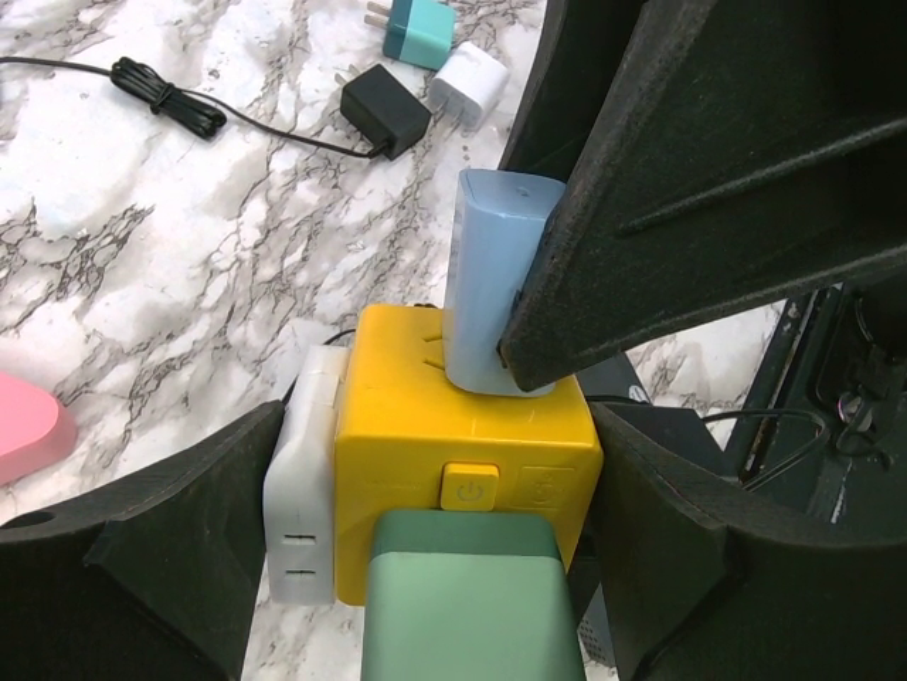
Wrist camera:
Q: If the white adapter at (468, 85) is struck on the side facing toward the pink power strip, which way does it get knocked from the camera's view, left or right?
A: right
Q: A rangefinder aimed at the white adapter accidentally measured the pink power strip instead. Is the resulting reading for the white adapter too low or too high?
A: too low
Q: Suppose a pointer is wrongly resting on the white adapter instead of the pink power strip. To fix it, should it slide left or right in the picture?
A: left
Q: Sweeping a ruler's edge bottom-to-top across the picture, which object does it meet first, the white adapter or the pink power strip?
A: the pink power strip
